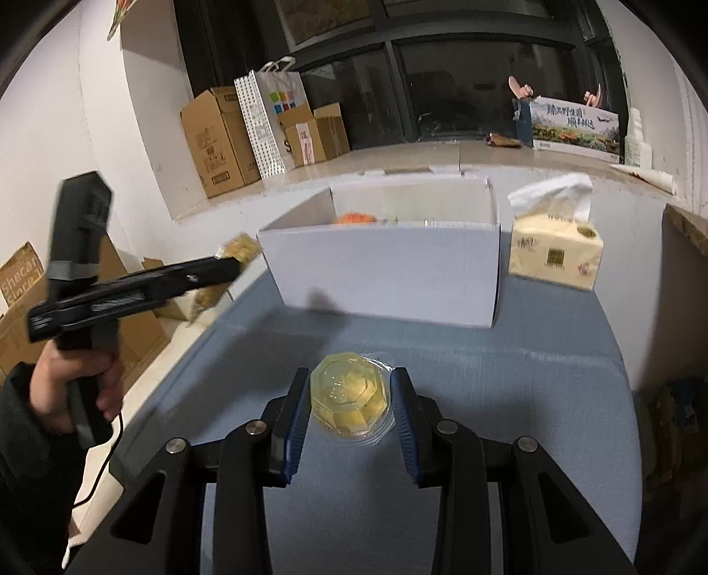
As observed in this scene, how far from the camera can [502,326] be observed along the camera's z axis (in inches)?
10.47

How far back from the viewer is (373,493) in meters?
0.168

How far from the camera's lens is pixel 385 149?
76.7 centimetres

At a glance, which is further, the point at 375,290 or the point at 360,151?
the point at 360,151

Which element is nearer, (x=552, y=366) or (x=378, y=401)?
(x=378, y=401)

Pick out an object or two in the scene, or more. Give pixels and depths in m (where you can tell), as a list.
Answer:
- white box (390, 274): 0.280 m
- paper bag (270, 120): 0.704 m
- clear jelly cup (350, 394)
- blue table (509, 376): 0.217 m
- tissue box (556, 252): 0.266 m

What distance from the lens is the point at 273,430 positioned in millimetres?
74

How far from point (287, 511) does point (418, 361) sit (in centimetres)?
18.5

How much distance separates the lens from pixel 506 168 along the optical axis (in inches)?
14.19

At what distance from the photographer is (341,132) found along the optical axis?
0.857 meters

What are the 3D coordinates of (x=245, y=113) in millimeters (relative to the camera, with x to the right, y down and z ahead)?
(-341, -637, 686)

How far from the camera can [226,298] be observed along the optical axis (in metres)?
0.887

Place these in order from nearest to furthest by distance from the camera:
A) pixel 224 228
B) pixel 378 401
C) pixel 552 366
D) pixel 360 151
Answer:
pixel 378 401, pixel 552 366, pixel 224 228, pixel 360 151

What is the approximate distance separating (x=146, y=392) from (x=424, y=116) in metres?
1.315

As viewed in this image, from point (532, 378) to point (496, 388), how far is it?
40mm

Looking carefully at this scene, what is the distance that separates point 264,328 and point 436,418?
0.316m

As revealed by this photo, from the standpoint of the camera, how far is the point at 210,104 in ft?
2.029

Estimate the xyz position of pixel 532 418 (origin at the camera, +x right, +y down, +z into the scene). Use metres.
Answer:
(0.154, 0.095, 0.177)
